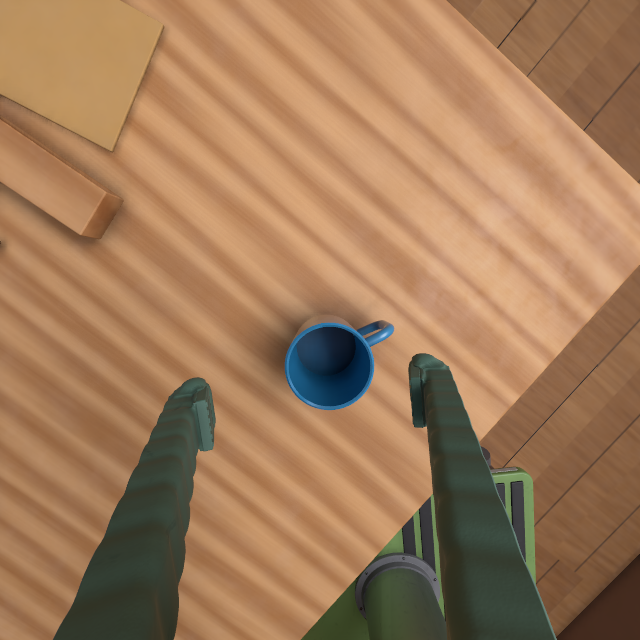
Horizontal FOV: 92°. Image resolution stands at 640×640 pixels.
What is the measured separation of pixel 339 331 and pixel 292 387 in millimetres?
121

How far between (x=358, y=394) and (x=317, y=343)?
0.368ft

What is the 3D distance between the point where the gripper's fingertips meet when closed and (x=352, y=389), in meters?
0.117

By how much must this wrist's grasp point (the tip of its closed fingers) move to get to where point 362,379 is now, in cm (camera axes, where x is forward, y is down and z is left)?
(10.1, 1.1, -5.2)

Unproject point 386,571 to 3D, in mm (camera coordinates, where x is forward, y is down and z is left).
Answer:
(686, 561, -148)

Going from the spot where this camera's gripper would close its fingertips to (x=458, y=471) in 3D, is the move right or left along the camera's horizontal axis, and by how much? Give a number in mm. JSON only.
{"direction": "right", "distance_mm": 50}

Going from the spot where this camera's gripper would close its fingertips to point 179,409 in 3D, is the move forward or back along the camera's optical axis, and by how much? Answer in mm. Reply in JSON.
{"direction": "back", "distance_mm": 48}

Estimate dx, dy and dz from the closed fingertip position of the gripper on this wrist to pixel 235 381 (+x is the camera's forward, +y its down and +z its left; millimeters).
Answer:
(189, 30, 108)

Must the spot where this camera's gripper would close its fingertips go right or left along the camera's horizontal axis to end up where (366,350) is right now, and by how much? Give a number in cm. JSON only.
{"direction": "right", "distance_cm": 5.3}

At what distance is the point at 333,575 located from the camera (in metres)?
0.453

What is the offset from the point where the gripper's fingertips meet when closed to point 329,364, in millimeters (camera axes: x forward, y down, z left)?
(182, 6, -19)

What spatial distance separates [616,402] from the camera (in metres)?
1.218

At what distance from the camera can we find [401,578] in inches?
26.13

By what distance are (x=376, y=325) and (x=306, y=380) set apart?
0.350 feet

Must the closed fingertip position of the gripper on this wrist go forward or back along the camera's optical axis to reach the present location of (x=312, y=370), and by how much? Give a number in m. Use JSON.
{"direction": "forward", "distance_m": 0.183}

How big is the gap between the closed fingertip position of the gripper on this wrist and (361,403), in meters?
0.214

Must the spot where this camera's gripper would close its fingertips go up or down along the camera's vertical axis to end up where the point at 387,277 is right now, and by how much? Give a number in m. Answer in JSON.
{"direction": "up", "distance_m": 0.109}

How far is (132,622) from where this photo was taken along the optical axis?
0.063 m

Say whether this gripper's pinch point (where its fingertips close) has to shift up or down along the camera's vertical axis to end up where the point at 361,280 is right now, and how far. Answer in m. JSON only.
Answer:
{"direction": "up", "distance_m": 0.105}

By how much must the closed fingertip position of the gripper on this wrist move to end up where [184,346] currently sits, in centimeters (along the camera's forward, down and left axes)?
(18.3, -1.8, 17.4)
